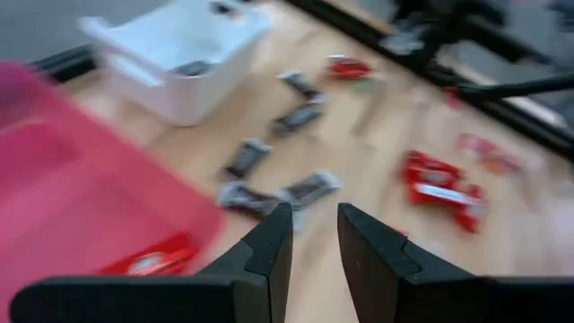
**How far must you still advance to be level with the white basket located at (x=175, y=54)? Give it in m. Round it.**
0.35

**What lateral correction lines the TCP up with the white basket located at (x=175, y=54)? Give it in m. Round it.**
0.18 left

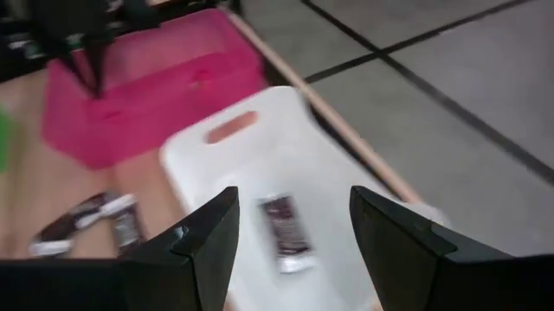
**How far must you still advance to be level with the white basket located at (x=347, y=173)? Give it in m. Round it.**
0.13

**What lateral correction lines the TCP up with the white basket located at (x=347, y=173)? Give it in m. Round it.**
0.05 right

